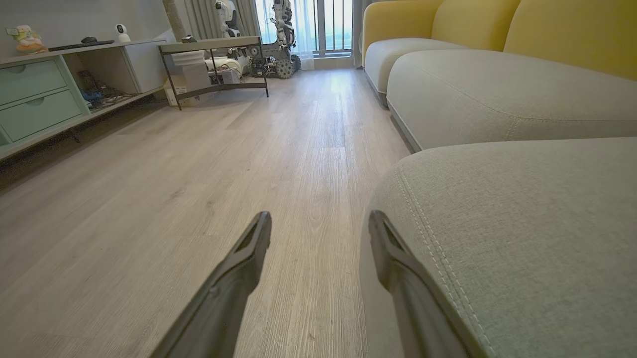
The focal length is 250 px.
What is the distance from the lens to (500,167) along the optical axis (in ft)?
0.891

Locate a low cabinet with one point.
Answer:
[35, 94]

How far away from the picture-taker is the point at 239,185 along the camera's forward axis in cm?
96.8

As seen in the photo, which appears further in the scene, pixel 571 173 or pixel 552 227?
pixel 571 173

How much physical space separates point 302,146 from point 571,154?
3.406 feet

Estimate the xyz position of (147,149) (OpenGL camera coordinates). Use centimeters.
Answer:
(-93.4, 15.9, -134.6)

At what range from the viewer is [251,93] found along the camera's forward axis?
91.31 inches

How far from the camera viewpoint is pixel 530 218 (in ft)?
0.658

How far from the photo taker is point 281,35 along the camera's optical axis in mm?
2850

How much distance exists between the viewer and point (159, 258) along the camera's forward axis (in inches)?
26.43

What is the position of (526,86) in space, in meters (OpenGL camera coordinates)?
(0.499, 0.221, -0.578)

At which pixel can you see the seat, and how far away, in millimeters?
(523, 223), 197 millimeters

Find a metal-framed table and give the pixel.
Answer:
(213, 49)

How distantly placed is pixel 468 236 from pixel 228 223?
2.323ft

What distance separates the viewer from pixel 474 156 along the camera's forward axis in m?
0.306

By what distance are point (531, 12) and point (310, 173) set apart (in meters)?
1.256

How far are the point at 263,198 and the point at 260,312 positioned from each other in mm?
424

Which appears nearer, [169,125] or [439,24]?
[169,125]

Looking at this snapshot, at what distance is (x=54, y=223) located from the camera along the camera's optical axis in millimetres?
847

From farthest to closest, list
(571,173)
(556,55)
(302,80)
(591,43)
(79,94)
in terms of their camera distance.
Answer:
1. (302,80)
2. (79,94)
3. (556,55)
4. (591,43)
5. (571,173)
